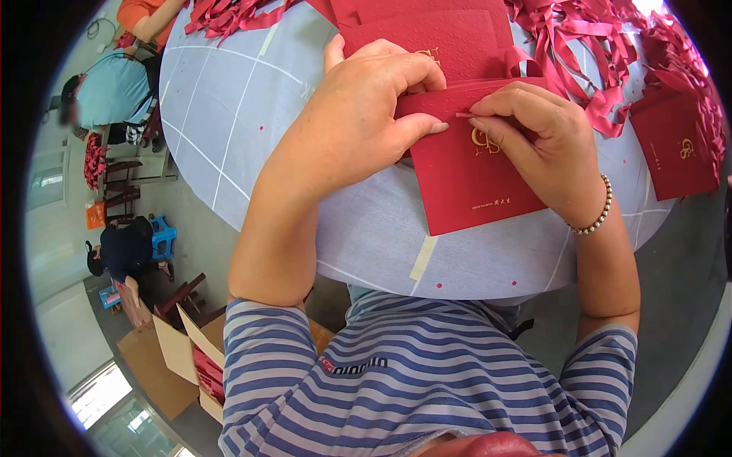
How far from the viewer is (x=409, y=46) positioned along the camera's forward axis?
0.158m

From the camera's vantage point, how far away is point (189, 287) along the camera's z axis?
4.480ft

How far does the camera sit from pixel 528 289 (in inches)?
9.30

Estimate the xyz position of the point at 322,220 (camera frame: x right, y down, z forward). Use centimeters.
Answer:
(-7.1, -1.0, 25.3)

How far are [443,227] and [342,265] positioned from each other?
0.388 ft

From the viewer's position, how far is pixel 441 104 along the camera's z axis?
16.0 centimetres

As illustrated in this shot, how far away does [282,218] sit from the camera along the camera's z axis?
14.6 centimetres

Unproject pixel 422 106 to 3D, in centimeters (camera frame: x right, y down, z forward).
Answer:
(2.8, -9.4, 16.0)

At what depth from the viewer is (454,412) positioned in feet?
0.490

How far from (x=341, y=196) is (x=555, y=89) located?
0.271 meters

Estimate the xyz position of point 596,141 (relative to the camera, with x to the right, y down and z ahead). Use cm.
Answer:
(25.8, -10.7, 18.4)

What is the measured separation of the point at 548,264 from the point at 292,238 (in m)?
0.273

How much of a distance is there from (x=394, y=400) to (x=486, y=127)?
0.239 metres

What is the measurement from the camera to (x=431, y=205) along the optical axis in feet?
0.720

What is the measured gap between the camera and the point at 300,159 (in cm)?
12.1

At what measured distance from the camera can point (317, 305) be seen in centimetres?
125.8
